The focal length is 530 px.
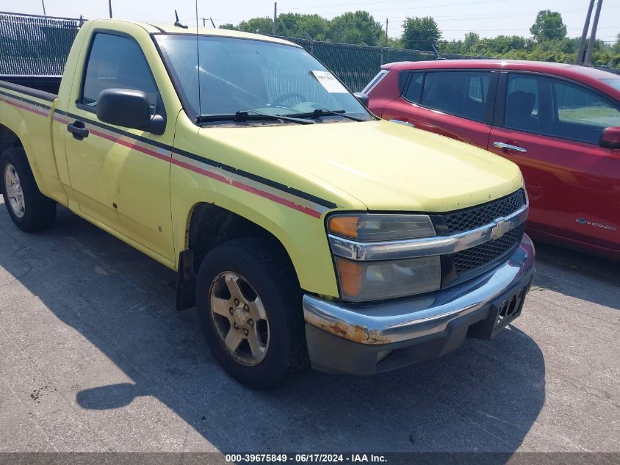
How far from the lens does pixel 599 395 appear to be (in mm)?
2950

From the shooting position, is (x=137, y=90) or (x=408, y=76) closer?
(x=137, y=90)

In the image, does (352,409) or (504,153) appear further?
(504,153)

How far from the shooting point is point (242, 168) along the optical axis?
8.55 ft

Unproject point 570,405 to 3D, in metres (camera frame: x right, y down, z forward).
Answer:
(1.39, 0.92, 2.85)

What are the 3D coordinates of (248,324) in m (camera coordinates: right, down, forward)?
(-0.31, 0.47, 2.73)

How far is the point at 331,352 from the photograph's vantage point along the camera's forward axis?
234 cm

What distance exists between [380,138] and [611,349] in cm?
202

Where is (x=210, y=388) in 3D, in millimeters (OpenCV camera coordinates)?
(-533, 834, 2861)

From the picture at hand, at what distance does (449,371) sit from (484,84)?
10.5 ft

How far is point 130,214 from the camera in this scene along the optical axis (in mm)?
3407

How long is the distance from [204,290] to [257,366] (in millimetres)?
523

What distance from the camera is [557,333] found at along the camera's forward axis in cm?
361

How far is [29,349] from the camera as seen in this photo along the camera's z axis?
3.15m

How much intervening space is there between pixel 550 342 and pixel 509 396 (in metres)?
0.77

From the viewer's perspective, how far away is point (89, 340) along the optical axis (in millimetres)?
3259

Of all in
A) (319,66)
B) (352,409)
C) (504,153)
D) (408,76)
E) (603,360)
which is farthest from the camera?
(408,76)

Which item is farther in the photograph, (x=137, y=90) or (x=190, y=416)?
(x=137, y=90)

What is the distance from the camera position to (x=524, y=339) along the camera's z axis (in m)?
3.50

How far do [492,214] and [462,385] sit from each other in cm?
99

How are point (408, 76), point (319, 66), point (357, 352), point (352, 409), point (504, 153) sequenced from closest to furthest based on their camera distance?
point (357, 352)
point (352, 409)
point (319, 66)
point (504, 153)
point (408, 76)

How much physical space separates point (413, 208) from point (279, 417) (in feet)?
4.06

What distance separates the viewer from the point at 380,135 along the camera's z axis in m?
3.30
